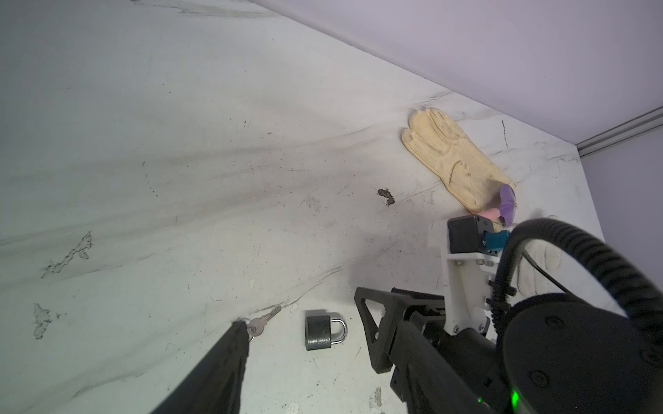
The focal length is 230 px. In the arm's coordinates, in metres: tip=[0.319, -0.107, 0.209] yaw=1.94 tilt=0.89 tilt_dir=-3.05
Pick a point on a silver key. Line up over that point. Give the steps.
Silver key: at (256, 325)
Where the gripper would land: (268, 317)
Gap right in the picture ≈ -0.011 m
Gap up in the picture ≈ -0.007 m
Picture right, in the arm's axes = (cos(yaw), sin(yaw)) = (cos(1.94), sin(1.94)) = (-0.361, 0.933)
Picture up, in the arm's axes = (-sin(yaw), cos(yaw)) = (-0.933, -0.361)
Move = gap right × picture right + gap up × picture up = -0.011 × (-0.361, 0.933) + (-0.007) × (-0.933, -0.361) = (0.011, -0.008) m
New position = tip + move = (0.319, -0.107) + (0.011, -0.008) = (0.330, -0.115) m
Length of the move = √(0.011² + (-0.008)²) = 0.014 m
Lined up before the move (within 0.02 m)? 0.014 < 0.02, so yes
